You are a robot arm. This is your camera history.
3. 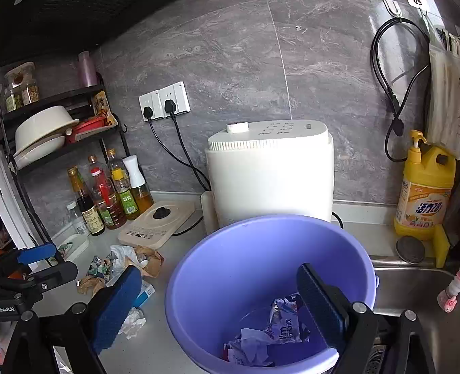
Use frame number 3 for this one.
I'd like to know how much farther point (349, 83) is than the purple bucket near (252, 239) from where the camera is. Point (349, 83) sits 92 mm further back.
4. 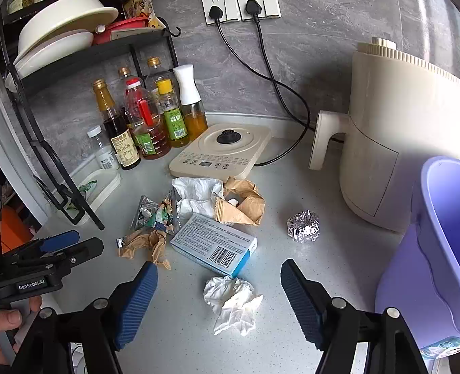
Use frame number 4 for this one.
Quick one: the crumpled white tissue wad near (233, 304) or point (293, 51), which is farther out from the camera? Point (293, 51) is more distant.
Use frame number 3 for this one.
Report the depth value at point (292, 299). I'd estimate 249 mm.
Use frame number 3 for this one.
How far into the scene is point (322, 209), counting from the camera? The camera is 279 mm from point (322, 209).
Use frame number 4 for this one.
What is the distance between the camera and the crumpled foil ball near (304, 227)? 254 mm from the camera.
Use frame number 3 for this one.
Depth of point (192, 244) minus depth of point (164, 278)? About 101 mm.
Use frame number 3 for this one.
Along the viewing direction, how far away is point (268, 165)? Maybe 262 mm.
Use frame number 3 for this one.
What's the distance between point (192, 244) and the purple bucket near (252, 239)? About 278 mm.
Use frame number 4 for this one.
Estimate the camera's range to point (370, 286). 202 mm from the camera.
